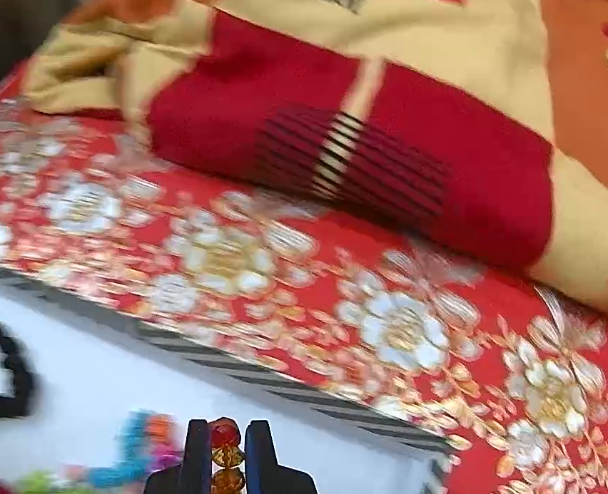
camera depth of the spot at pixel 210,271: 25 cm
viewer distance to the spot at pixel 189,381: 20 cm
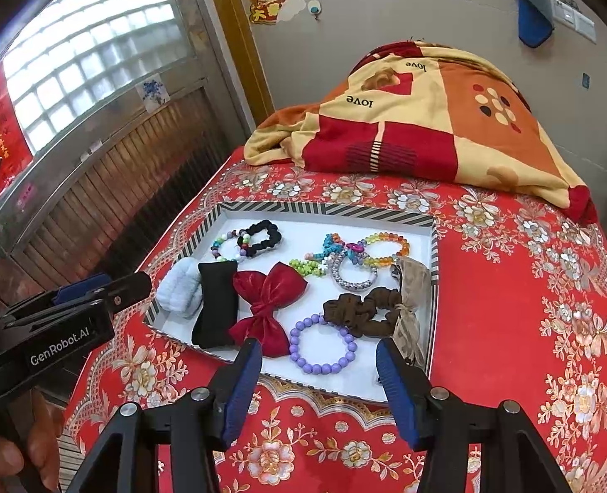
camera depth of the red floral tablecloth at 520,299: 22 cm
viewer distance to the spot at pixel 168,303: 28 cm
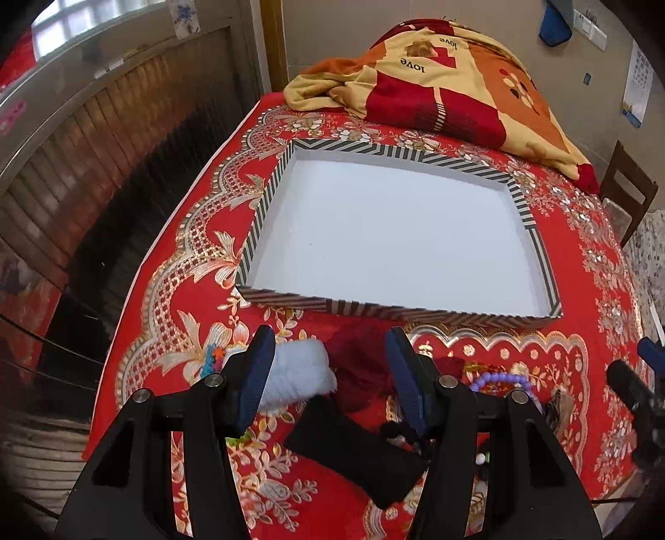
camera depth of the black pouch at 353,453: 15 cm
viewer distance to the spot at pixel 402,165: 33 cm
